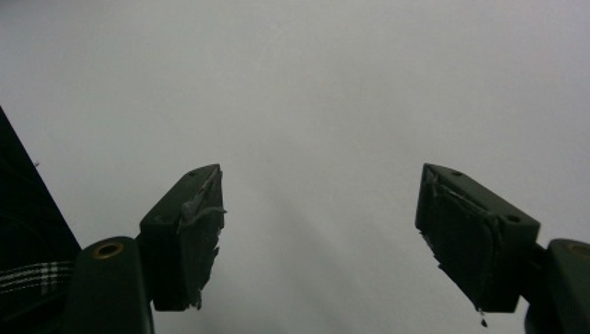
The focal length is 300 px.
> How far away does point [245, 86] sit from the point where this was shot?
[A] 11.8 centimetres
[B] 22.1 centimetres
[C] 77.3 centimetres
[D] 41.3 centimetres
[B] 22.1 centimetres
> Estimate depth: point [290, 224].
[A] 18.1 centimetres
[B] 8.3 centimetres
[A] 18.1 centimetres
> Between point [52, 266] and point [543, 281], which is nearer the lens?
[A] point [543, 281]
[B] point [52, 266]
[A] point [543, 281]
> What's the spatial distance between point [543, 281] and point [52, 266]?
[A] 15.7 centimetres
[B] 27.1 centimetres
[B] 27.1 centimetres
